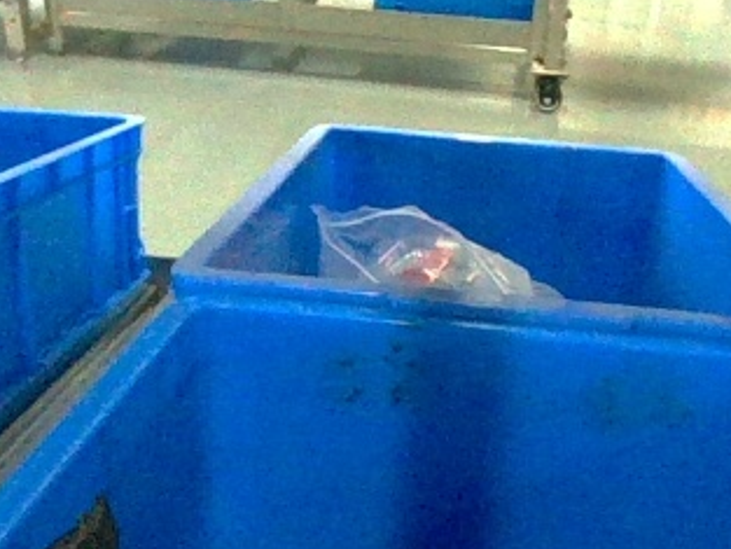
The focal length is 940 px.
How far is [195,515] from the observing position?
18.13 inches

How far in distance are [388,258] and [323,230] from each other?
57 millimetres

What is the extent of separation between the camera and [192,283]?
0.47m

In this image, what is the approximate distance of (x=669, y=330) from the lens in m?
0.45

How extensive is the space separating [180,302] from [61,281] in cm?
35.6

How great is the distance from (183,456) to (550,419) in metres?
0.18

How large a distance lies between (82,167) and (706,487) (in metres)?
0.56

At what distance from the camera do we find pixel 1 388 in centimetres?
67.7

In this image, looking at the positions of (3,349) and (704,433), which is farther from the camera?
(3,349)

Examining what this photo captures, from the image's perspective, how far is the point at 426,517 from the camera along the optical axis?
47.5cm

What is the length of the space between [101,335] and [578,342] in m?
0.52

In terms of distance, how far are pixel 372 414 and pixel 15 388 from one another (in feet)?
1.15

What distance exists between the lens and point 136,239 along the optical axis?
0.95m

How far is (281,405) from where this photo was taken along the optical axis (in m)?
0.47

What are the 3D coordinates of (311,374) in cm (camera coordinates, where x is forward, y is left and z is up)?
(46.0, 2.6, -5.0)

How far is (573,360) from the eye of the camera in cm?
44.7

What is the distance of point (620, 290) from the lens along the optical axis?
93.3 cm

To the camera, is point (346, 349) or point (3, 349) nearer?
point (346, 349)

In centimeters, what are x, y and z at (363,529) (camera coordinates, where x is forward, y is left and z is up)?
(48.0, 0.1, -13.3)

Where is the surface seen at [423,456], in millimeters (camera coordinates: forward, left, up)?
(467, -30, -92)
